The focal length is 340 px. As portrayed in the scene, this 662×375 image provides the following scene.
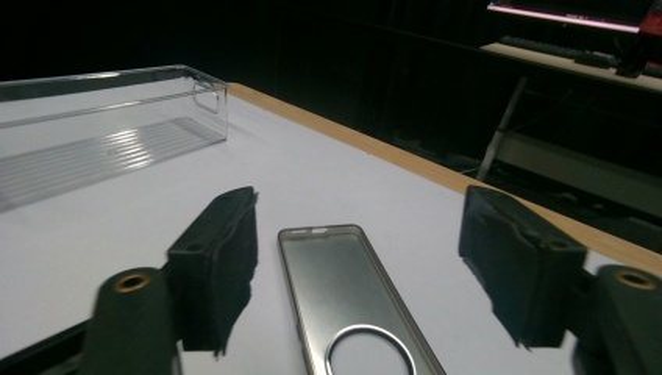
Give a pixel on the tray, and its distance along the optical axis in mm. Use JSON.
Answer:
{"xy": [102, 128], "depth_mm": 326}

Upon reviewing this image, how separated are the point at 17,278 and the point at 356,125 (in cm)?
152.7

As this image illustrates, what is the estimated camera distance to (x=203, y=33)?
3.885ft

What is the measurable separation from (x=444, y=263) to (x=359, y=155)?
203mm

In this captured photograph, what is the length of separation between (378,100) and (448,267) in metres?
1.364

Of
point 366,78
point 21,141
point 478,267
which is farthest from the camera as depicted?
point 366,78

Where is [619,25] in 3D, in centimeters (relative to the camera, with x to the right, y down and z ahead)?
(102.5, -57.3, 119.8)

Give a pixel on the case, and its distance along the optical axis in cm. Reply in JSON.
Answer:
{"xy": [344, 297], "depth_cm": 25.4}

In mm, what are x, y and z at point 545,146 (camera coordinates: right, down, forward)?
(957, -183, 1499)

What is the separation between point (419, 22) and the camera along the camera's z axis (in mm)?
1494

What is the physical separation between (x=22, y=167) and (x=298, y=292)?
0.887ft

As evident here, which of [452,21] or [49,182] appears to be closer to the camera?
[49,182]

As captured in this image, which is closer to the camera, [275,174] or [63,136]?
[63,136]

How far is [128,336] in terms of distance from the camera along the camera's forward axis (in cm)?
5.1

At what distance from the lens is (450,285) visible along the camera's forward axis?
280 millimetres

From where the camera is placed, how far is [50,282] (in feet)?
0.756

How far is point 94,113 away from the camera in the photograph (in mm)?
310

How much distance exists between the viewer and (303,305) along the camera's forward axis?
24.4 cm

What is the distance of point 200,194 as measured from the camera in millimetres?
337
